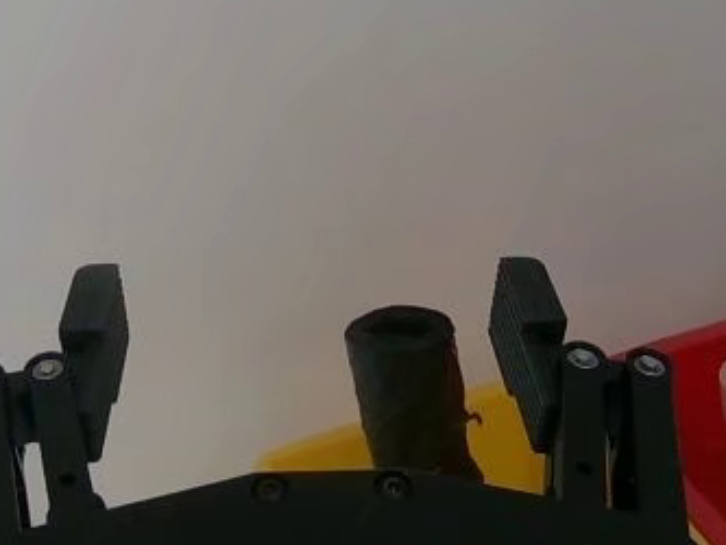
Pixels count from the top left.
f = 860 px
> What's the z-distance of the point at (557, 97) from the camera?
50.5 centimetres.
> What's the z-distance of the point at (430, 267) from the camera?
51.7 centimetres.
> What's the z-distance of the point at (624, 299) from the camera?
55.7 centimetres.
> What's the z-distance of the point at (46, 107) from the camera?
43.1 centimetres.
